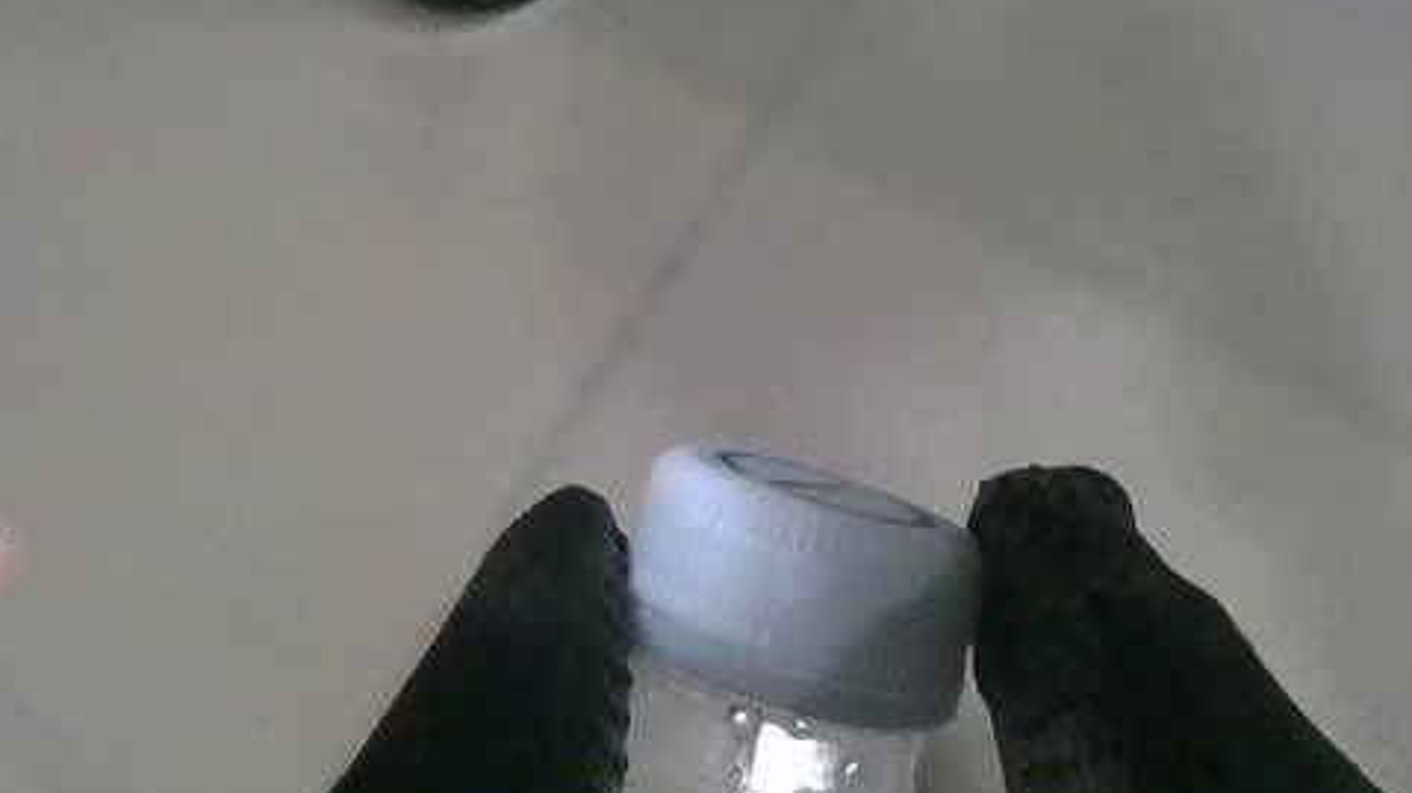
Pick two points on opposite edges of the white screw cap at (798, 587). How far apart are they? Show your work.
Physical span ≈ 2.8 cm
Edge pixels: (633, 538), (967, 638)
Span in pixels = √((967 − 633)² + (638 − 538)²) = 349 px
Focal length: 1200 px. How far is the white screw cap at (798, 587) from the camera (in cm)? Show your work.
Distance from the camera = focal length × physical span ÷ span in pixels = 1200 × 2.8 ÷ 349 = 9.6 cm
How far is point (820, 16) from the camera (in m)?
0.759
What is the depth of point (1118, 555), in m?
0.087
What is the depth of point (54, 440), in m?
0.794
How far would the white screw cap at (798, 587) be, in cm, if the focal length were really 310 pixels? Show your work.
Distance from the camera = focal length × physical span ÷ span in pixels = 310 × 2.8 ÷ 349 = 2.5 cm
